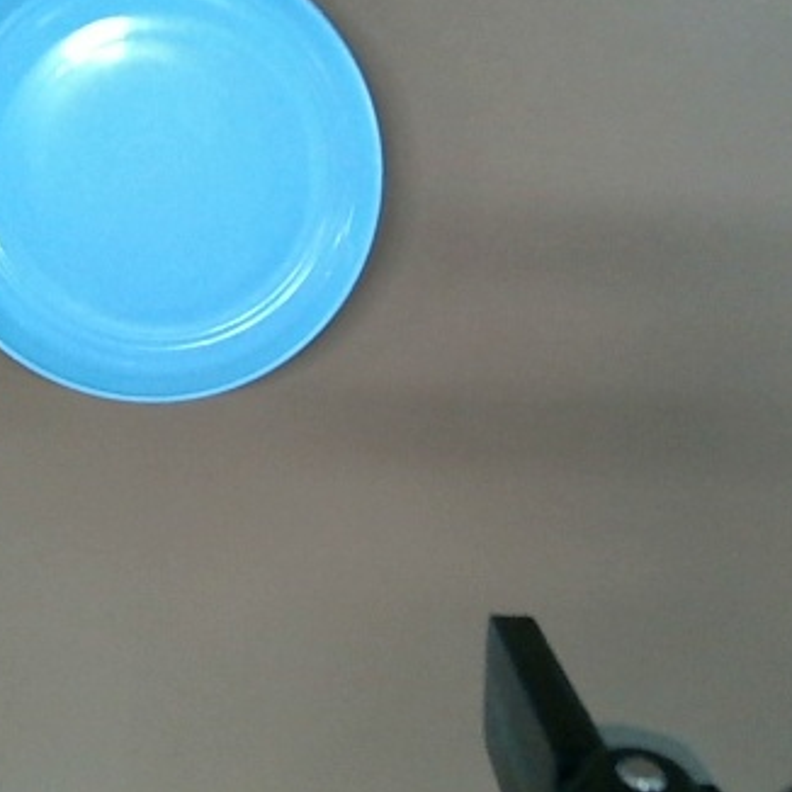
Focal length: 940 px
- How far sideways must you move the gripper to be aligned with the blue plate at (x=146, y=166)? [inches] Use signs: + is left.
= 1.8
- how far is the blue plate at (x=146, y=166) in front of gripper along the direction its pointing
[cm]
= 25.9
